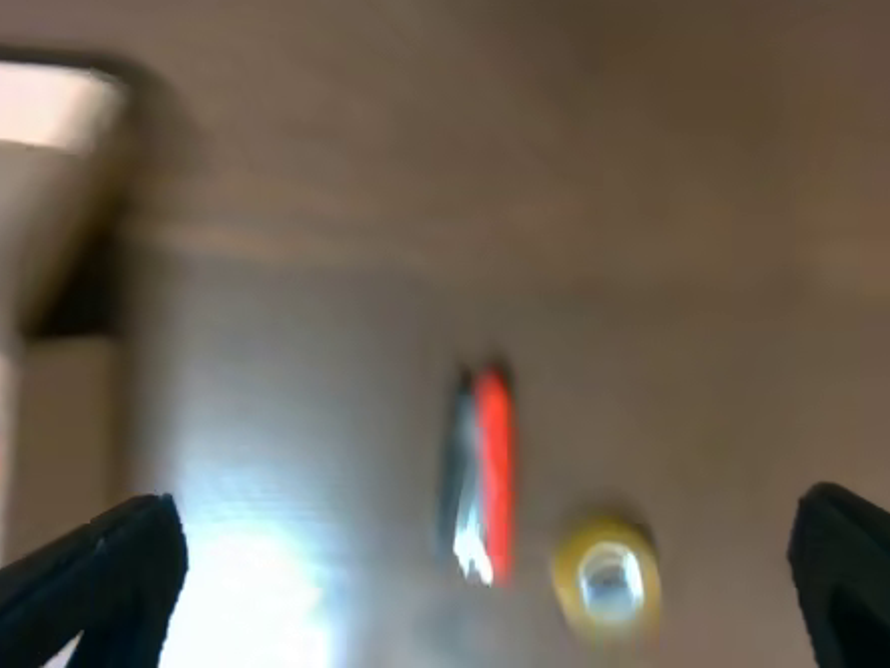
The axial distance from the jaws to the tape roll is 7.4 inches.
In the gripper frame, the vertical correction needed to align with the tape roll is 8.3 inches down.
